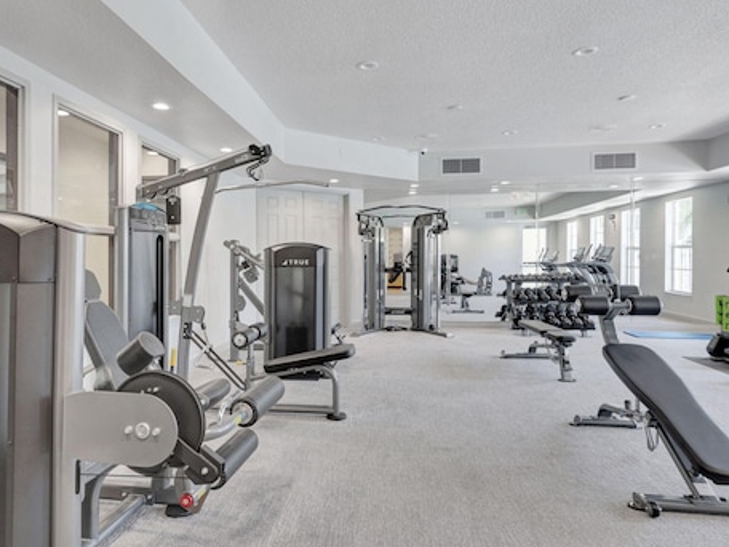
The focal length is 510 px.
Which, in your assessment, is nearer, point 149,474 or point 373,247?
point 149,474

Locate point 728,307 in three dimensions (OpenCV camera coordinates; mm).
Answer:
(5401, 515, 8134)

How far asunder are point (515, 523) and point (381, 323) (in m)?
5.98

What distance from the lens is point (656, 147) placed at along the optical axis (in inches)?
305

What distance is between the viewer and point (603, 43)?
4131 mm

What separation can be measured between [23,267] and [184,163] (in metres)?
4.36

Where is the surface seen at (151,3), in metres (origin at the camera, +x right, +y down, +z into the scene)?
(-1.20, -1.51, 2.77)

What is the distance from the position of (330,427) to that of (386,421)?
41 centimetres

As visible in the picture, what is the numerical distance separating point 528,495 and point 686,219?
8404 millimetres

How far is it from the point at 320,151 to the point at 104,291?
3.47 metres

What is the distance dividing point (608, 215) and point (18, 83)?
9487 mm

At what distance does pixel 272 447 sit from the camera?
3.10 m

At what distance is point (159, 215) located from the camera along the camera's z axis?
2704 millimetres

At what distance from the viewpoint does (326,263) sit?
508 cm

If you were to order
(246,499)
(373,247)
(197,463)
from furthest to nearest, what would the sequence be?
(373,247), (246,499), (197,463)

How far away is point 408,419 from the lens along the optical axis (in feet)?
12.1

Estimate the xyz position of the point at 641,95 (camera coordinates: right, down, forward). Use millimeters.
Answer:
(2808, -1820, 5475)

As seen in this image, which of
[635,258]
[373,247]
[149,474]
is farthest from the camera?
[635,258]

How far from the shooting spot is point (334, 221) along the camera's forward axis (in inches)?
337

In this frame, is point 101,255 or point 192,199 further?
point 192,199

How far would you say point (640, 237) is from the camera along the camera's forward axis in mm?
9697

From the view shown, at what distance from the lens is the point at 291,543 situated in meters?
2.04

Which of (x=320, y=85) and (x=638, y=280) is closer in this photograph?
(x=320, y=85)
